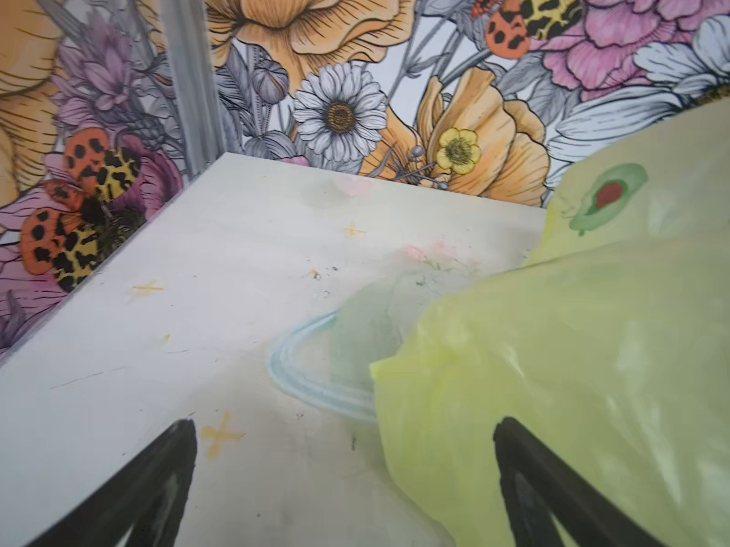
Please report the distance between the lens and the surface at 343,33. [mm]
Maybe 354 millimetres.
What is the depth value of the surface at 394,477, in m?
The camera is 0.180 metres from the surface at 394,477.
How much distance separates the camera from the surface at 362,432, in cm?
The depth is 19.4 centimetres.
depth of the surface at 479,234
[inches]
Approximately 14.4 inches.
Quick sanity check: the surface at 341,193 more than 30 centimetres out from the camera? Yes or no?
Yes.
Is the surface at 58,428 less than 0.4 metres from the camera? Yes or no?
Yes.
